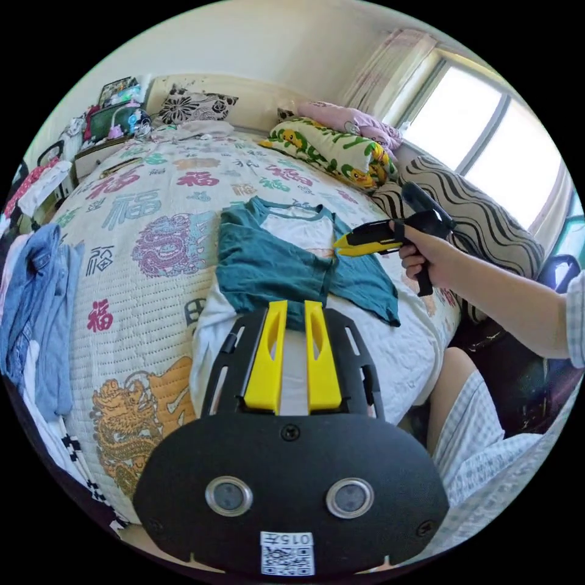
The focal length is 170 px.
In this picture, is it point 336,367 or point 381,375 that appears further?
point 381,375

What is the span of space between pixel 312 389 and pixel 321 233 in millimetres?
425

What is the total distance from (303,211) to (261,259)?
0.268m

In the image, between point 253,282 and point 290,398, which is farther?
point 253,282

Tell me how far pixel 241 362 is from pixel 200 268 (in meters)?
0.235

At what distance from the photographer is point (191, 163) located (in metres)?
0.469

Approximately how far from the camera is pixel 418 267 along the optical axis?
0.702 ft

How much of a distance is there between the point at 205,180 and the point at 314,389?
0.603 meters

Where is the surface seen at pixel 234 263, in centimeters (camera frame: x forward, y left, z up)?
(26.4, 9.8, 5.7)

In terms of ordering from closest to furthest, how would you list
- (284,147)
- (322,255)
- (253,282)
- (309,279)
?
1. (253,282)
2. (309,279)
3. (322,255)
4. (284,147)

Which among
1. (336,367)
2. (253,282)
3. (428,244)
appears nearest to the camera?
(336,367)

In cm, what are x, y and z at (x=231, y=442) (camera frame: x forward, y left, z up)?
(4.1, 2.0, -4.6)

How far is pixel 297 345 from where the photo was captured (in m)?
0.247

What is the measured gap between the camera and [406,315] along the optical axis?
395 mm

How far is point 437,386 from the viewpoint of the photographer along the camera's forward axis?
0.345 metres

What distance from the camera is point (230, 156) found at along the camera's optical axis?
0.603m

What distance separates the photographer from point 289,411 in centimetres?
19.7

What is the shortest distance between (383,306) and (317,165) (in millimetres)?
1140

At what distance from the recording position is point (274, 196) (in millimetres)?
467

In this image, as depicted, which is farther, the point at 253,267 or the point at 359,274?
the point at 359,274

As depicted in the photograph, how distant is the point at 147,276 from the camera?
209 mm

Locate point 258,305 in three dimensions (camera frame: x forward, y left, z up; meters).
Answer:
(0.250, 0.053, -0.010)

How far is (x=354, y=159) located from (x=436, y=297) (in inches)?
36.06
